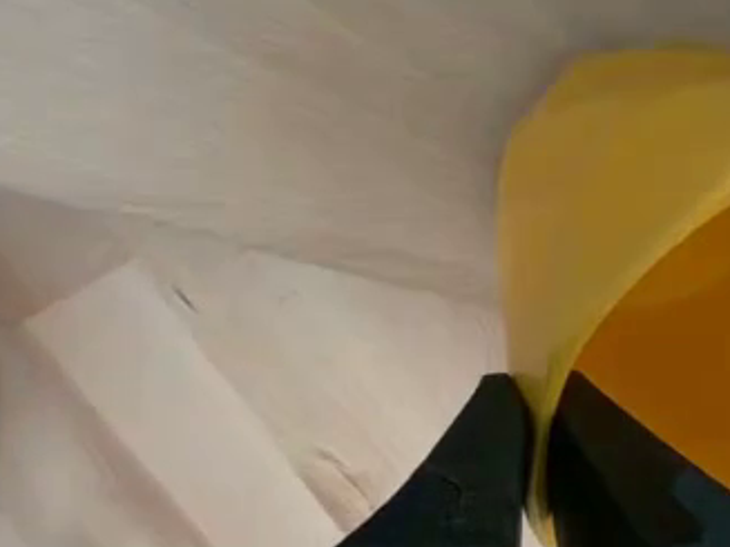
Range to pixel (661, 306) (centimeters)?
17.0 centimeters

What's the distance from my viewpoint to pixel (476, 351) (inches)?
10.2 inches

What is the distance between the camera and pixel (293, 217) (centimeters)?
20.2 centimeters

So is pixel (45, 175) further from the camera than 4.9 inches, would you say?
yes

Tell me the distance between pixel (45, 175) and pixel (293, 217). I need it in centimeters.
6.2 centimeters

